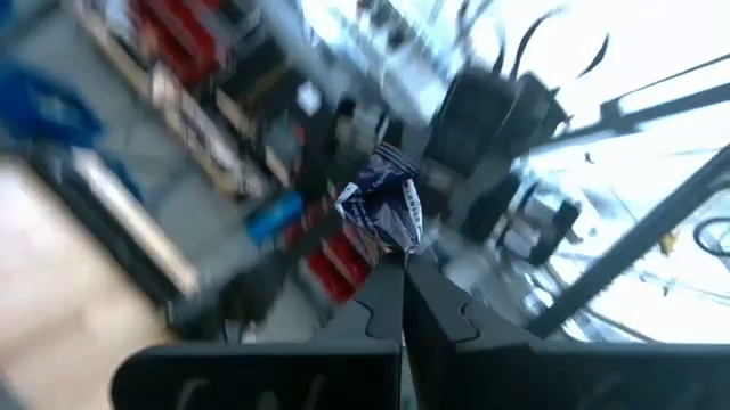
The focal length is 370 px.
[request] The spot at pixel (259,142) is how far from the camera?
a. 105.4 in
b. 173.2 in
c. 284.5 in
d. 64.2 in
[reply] b
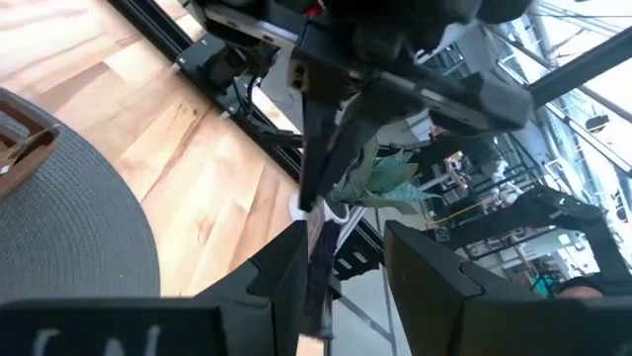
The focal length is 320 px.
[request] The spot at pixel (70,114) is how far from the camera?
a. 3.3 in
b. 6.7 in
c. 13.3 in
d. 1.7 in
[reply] c
